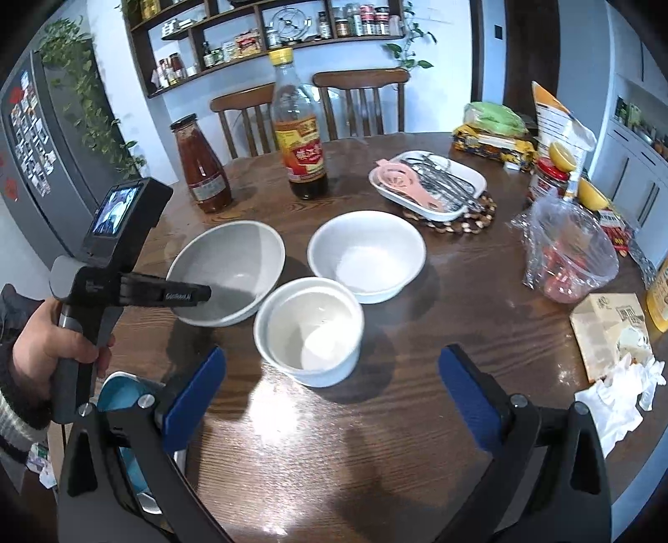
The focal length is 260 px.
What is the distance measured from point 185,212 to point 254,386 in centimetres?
40.4

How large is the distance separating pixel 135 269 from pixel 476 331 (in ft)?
1.73

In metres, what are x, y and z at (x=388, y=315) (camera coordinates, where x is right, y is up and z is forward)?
(0.053, -0.043, 0.254)

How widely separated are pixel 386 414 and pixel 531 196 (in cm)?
39.5

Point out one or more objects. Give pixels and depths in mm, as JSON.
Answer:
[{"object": "small white bowl", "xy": [309, 330], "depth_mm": 240}]

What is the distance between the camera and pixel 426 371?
21.1 centimetres

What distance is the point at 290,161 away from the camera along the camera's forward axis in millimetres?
349

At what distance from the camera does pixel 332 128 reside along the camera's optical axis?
1.05 m

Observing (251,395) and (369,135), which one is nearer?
(251,395)

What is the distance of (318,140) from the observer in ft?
1.12

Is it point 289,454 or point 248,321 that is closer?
point 289,454

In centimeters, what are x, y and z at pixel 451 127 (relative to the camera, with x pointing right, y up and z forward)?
(69.7, 87.6, 124.5)

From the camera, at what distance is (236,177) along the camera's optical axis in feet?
1.68

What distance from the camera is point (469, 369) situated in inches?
3.46

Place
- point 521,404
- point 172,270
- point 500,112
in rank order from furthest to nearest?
point 500,112, point 172,270, point 521,404

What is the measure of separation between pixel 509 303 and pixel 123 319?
524 mm

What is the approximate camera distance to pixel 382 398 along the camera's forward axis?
0.20m

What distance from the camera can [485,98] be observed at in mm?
2150
